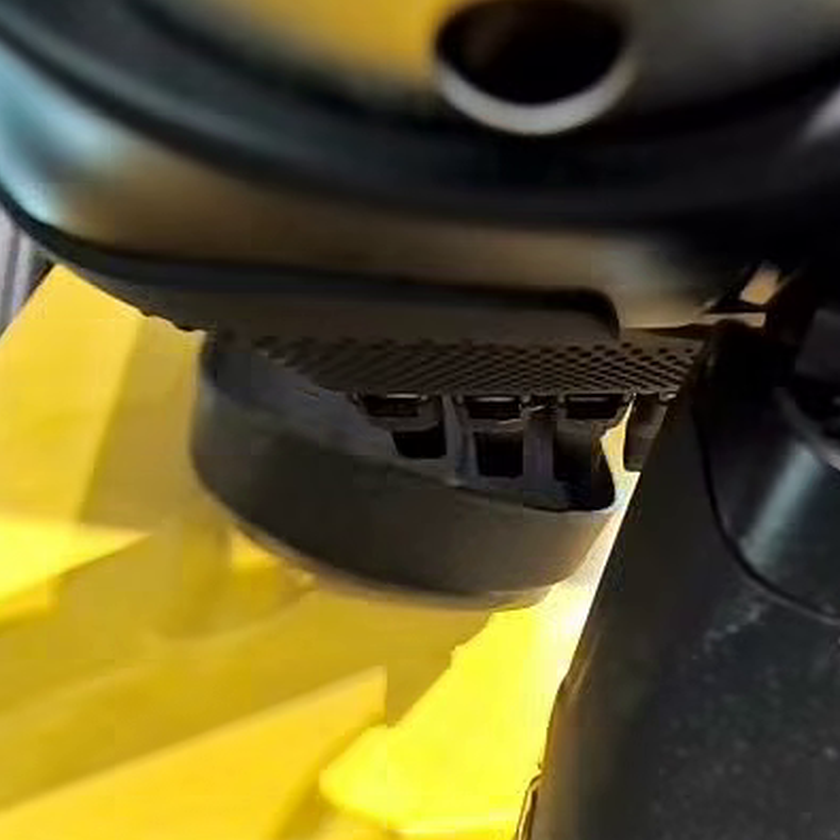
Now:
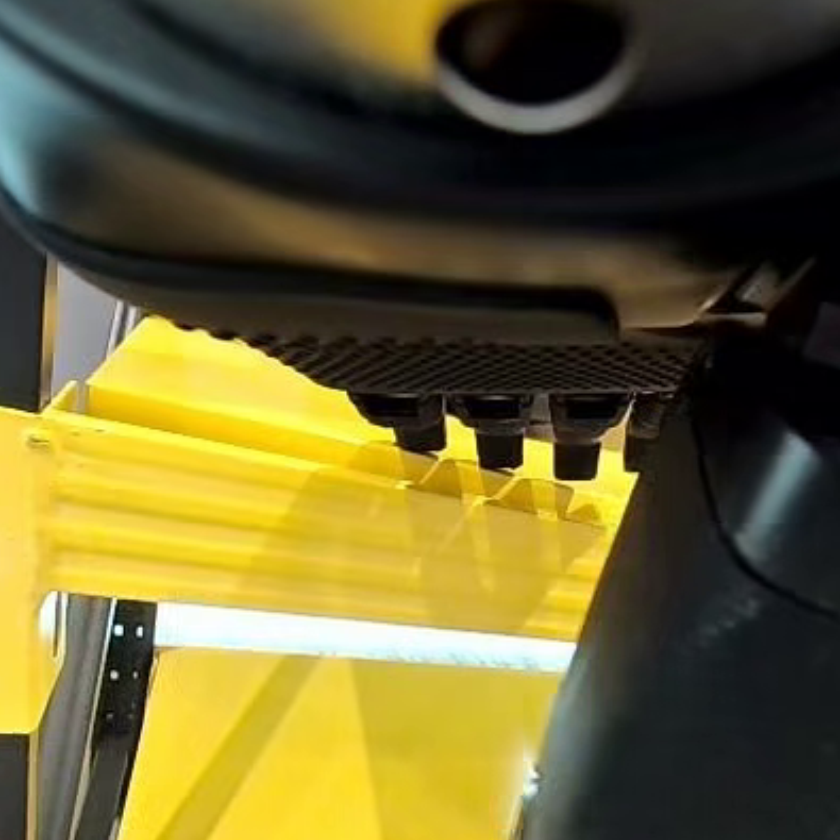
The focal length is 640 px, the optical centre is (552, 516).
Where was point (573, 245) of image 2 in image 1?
on the gripper
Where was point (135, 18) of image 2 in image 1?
on the gripper
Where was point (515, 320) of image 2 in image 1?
on the gripper
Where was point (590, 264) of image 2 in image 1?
on the gripper
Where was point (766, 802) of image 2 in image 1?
on the gripper
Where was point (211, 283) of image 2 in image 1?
on the gripper
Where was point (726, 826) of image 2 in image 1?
on the gripper
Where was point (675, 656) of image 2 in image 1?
on the gripper
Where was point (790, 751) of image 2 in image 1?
on the gripper
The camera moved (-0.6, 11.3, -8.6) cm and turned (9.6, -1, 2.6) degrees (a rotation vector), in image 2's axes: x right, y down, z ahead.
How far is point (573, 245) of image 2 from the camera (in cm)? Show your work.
Match in image 1: it moves with the camera, so can't triangulate
Estimated depth ≈ 5.8 cm
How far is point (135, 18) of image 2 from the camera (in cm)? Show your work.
Match in image 1: it moves with the camera, so can't triangulate
Estimated depth ≈ 4.4 cm
